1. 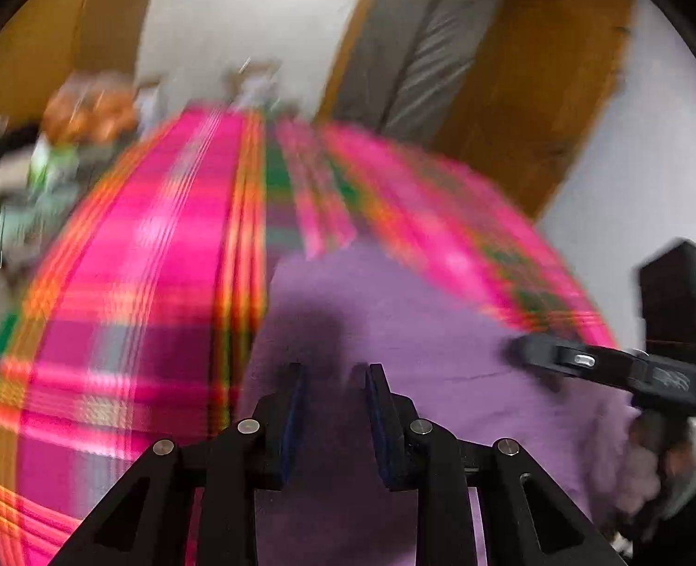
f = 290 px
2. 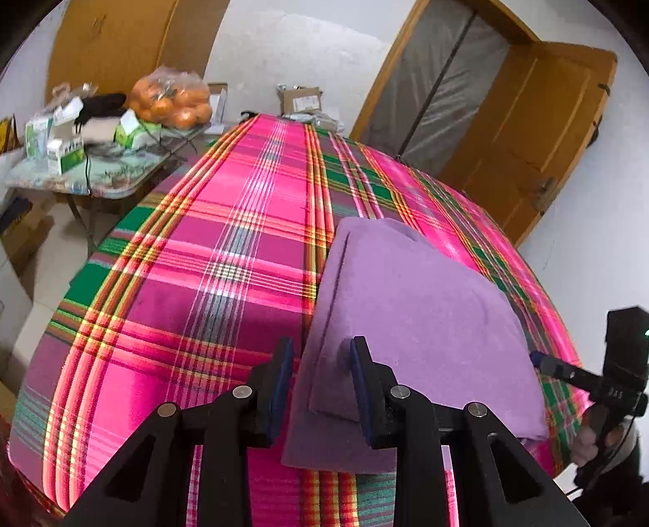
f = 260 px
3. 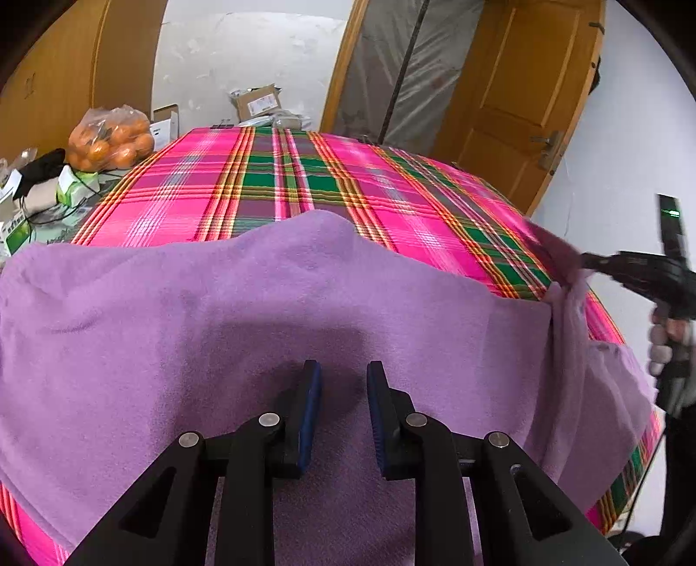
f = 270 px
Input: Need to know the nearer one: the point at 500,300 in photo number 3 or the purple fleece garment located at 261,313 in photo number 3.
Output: purple fleece garment located at 261,313 in photo number 3
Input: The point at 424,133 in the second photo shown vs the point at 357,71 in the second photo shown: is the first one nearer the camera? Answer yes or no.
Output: No
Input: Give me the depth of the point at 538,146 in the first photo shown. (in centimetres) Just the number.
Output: 89.9
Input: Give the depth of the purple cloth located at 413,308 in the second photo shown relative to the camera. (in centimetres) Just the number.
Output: 15.8
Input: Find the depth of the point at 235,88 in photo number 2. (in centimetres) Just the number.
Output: 115.3
